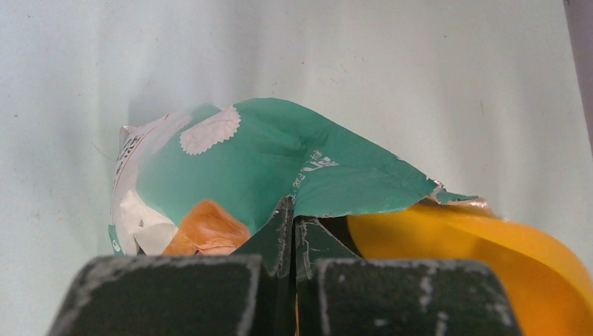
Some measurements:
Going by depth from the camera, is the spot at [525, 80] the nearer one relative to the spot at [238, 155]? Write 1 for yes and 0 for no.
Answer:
0
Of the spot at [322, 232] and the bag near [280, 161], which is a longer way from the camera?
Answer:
The bag near [280, 161]
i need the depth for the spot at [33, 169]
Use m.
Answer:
Roughly 0.377 m
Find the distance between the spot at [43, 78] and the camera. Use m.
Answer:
Roughly 0.395 m
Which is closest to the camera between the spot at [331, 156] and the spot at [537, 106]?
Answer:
The spot at [331, 156]
